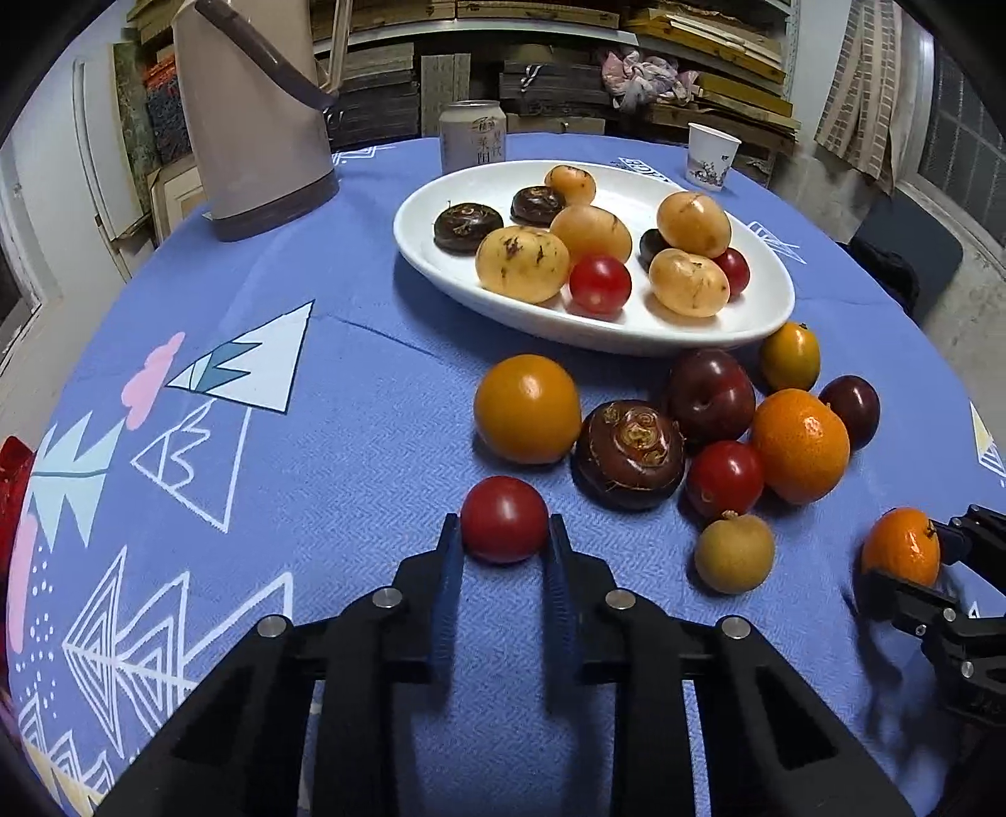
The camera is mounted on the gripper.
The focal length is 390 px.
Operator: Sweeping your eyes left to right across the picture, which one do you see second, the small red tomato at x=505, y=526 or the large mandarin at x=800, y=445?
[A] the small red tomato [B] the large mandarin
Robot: B
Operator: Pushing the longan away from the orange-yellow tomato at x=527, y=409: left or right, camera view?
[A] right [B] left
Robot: A
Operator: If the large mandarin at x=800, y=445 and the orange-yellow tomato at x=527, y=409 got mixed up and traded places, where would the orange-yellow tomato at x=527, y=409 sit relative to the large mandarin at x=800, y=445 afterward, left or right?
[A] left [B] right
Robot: B
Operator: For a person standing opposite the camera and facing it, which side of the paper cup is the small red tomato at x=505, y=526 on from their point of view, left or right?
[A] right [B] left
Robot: A
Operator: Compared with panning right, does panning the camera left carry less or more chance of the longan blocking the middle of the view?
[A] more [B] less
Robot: B
